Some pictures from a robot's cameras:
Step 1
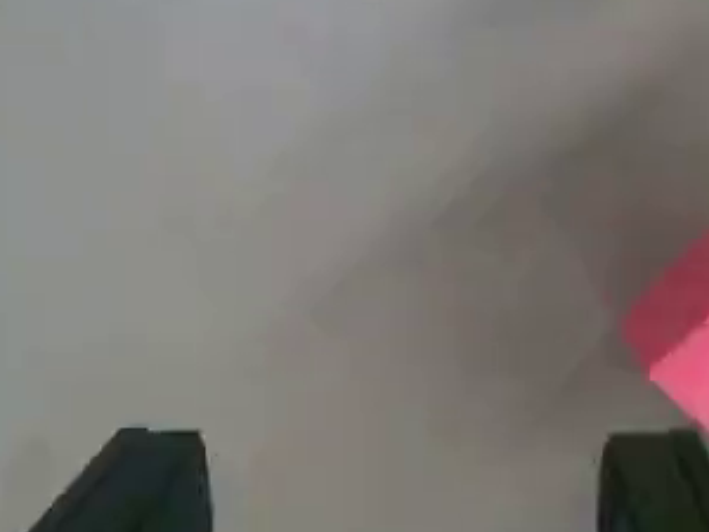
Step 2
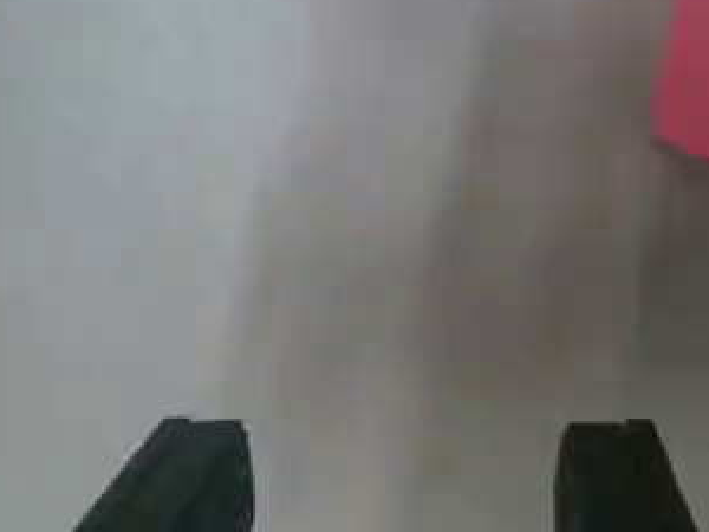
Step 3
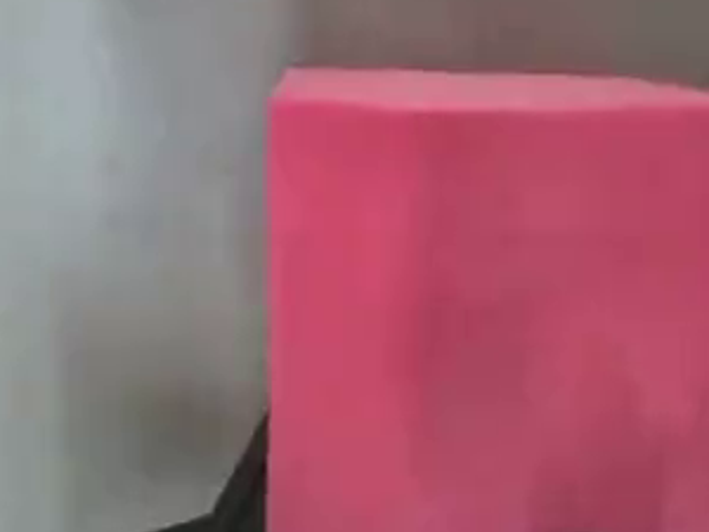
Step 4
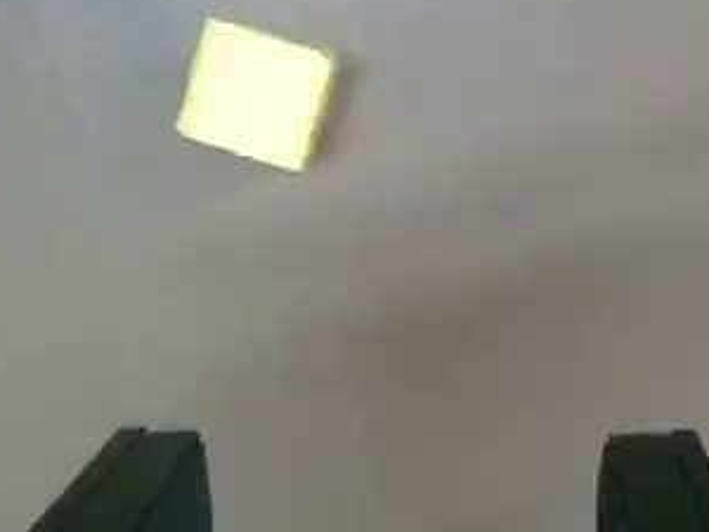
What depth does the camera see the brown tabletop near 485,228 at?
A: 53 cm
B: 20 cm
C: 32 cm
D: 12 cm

A

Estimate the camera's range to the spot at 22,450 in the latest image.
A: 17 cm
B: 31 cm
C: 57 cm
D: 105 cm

C

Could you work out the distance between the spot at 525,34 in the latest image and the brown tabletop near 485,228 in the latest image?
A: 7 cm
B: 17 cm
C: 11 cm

C

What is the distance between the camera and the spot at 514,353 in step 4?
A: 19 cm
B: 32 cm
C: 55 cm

C

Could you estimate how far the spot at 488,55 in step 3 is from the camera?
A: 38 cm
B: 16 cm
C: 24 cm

B

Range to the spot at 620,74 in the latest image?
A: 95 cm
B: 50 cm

B

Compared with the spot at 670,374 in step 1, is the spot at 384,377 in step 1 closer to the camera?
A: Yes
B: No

B

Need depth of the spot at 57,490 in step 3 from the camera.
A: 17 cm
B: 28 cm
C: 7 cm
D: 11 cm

A

